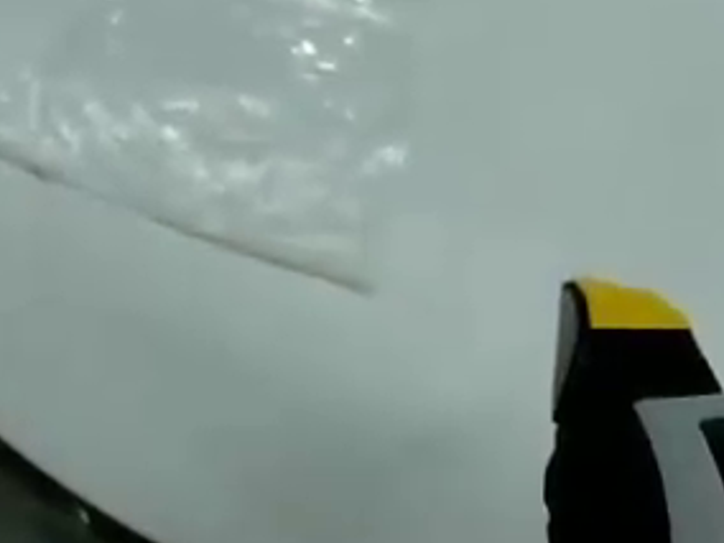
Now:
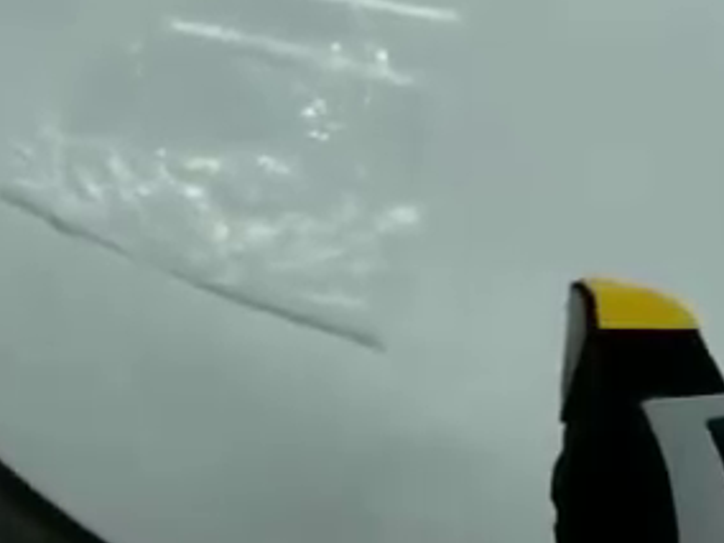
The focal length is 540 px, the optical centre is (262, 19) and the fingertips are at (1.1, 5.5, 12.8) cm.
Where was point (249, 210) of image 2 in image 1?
[229, 151]
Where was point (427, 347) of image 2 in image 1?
[416, 292]
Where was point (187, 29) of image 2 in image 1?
out of view
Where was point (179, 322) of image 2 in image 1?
[160, 268]
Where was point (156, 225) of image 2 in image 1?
[135, 169]
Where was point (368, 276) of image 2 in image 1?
[353, 218]
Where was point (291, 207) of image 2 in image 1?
[273, 148]
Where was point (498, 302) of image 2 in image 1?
[487, 246]
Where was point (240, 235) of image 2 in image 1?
[221, 177]
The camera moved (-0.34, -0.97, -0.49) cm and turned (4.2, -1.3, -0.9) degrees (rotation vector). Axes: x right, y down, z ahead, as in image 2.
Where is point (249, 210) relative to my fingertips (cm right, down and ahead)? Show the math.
Same point in image 1: (229, 151)
Lens distortion: too large to triangulate
Depth by eye ~ 20.5 cm
Right of the camera ~ -0.5 cm
Down from the camera ~ 7.6 cm
From the fingertips = (right, down, depth) - fingertips = (-0.5, 7.6, 20.5) - (1.1, 5.5, 12.8) = (-1.6, 2.1, 7.7) cm
Between the fingers? no
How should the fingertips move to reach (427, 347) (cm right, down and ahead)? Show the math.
Same point in image 1: (416, 292)
Lens distortion: too large to triangulate
Depth by eye ~ 15.4 cm
Right of the camera ~ 5.6 cm
Down from the camera ~ 11.2 cm
From the fingertips = (right, down, depth) - fingertips = (5.6, 11.2, 15.4) - (1.1, 5.5, 12.8) = (4.5, 5.7, 2.6) cm
Between the fingers? no
